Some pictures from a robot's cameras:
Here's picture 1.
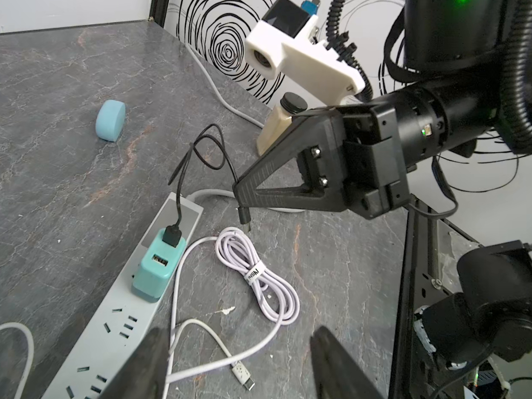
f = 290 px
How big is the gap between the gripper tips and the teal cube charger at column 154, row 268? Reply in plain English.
Distance from the claw tips to the teal cube charger at column 154, row 268 is estimated at 5.6 in.
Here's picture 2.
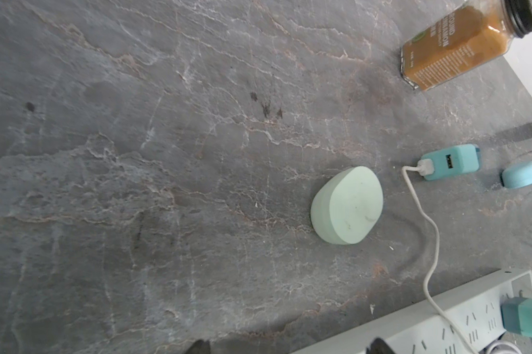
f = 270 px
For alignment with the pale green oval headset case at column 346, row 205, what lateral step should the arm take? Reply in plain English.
The TCP must translate sideways to align with the pale green oval headset case at column 346, row 205, by 1.5 in to the right.
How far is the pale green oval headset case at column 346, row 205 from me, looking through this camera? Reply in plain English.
The depth at the pale green oval headset case at column 346, row 205 is 6.9 in.
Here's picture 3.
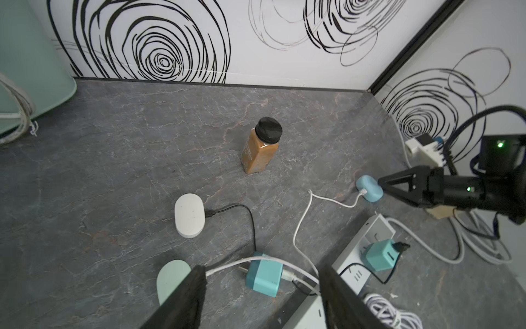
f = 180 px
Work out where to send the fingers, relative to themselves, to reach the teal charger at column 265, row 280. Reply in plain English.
The arm brings its fingertips to the teal charger at column 265, row 280 by translating the gripper 0.2 in to the right, 6.0 in down and 3.7 in forward.
